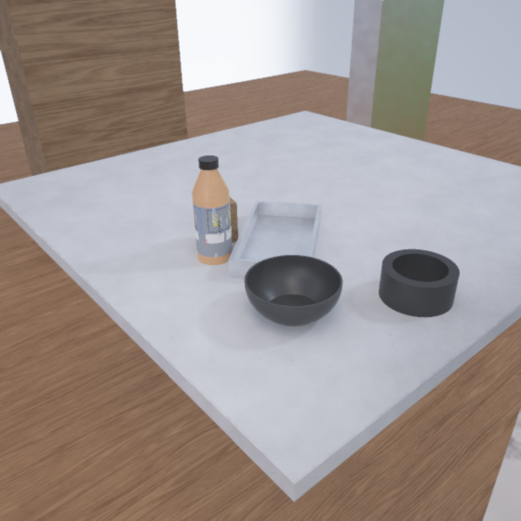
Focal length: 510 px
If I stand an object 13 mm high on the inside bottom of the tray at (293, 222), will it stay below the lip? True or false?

true

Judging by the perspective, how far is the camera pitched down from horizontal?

about 30 degrees

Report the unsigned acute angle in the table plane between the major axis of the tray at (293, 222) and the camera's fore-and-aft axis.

about 11 degrees

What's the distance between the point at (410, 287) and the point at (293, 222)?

about 311 mm

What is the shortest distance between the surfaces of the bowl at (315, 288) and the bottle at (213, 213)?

about 101 mm

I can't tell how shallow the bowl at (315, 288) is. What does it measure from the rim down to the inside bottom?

about 49 mm

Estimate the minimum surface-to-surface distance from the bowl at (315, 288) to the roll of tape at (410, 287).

about 64 mm

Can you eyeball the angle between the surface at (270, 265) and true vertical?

about 9 degrees

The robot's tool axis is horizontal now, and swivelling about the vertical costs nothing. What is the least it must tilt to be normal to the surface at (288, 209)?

about 0 degrees

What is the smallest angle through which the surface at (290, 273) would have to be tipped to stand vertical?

about 29 degrees

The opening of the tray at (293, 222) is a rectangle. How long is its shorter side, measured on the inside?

about 110 mm

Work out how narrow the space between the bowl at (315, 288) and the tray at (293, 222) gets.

about 8 mm

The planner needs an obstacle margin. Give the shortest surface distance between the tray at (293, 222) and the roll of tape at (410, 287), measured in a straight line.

about 101 mm

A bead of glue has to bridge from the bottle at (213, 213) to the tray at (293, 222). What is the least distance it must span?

about 10 mm

